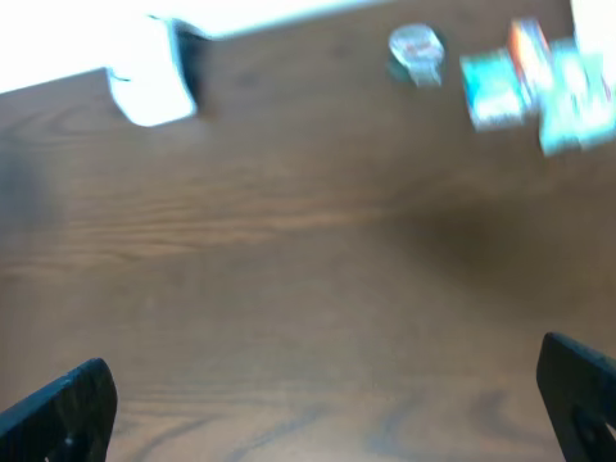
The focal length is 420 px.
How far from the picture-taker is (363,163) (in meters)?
0.476

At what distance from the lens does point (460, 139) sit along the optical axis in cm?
46.1

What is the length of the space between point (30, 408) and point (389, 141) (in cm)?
45.4

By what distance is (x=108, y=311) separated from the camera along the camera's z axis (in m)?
0.474

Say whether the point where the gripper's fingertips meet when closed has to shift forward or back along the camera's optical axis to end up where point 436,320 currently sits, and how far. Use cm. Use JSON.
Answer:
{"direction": "forward", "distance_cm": 29.4}

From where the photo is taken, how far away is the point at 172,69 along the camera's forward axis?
1.691 ft

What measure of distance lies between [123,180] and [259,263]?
0.772 feet

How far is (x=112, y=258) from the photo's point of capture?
1.649 ft

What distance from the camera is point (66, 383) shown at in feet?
0.259

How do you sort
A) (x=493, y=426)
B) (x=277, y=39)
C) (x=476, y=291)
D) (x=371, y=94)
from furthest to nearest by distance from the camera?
(x=277, y=39)
(x=371, y=94)
(x=476, y=291)
(x=493, y=426)

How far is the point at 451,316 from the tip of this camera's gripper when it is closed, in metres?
0.324

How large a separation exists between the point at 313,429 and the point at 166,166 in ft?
1.198

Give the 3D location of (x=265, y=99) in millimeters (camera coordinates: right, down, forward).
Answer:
(-57, -174, 551)

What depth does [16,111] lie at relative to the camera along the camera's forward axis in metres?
0.661

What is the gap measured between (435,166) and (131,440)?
420 mm

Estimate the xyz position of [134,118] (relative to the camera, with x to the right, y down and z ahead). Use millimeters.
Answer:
(-236, -152, 564)

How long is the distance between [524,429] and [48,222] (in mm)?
588

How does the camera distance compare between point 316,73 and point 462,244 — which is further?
point 316,73

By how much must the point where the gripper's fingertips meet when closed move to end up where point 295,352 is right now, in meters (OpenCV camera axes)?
(-0.012, 0.084, 0.312)

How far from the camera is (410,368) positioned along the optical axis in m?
0.377

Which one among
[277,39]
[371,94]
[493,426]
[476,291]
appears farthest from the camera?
[277,39]

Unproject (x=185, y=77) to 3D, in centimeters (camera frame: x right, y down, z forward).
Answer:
(-17.7, -22.2, 60.2)

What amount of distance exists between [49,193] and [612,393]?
65.0cm

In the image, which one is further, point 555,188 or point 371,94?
point 371,94

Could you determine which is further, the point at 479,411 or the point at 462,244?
the point at 462,244

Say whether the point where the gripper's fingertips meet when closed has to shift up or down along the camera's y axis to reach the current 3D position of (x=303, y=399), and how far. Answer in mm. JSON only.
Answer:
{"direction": "down", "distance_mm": 122}

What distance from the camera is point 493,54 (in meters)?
0.498
